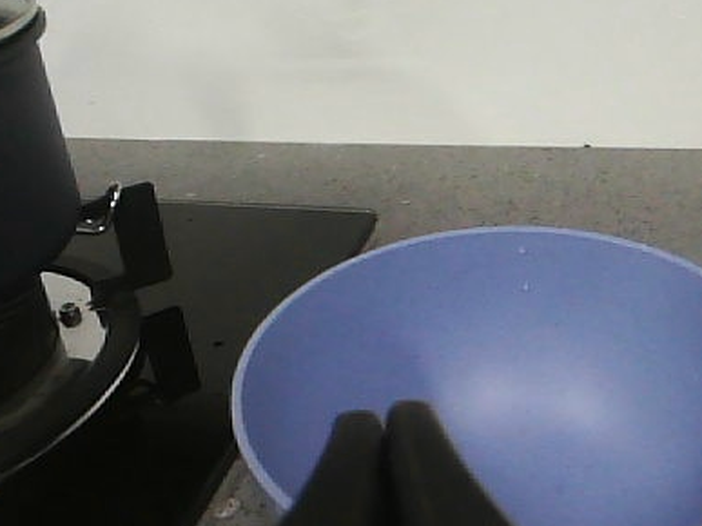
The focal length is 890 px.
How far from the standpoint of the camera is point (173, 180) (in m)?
0.55

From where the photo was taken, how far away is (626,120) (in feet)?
1.68

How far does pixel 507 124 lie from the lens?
0.54m

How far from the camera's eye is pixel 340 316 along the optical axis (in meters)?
0.29

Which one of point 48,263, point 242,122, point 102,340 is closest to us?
point 48,263

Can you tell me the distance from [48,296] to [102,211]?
5.5 cm

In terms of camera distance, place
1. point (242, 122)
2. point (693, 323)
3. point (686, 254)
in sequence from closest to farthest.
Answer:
1. point (693, 323)
2. point (686, 254)
3. point (242, 122)

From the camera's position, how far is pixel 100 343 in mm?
382

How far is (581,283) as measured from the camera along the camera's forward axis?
30.1cm

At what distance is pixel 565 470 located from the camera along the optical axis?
28.9cm

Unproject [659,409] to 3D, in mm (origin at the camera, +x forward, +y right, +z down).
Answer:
(288, 101, 48)

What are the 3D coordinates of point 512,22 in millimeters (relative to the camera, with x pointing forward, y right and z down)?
(504, 93, -138)

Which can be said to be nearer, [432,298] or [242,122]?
[432,298]

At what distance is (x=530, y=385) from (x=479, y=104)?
0.27 metres

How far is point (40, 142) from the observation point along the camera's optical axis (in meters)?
0.33

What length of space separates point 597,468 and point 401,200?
239mm

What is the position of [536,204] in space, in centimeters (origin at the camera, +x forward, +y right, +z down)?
(47.4, 10.0, -3.2)

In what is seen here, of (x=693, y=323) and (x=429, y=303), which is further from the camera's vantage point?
(x=429, y=303)

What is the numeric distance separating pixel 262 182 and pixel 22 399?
0.734 feet

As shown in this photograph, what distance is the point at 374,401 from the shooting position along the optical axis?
0.963 feet

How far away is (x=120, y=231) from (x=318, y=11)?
0.711 feet

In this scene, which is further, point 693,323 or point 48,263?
point 48,263

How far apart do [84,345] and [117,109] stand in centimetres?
27.8
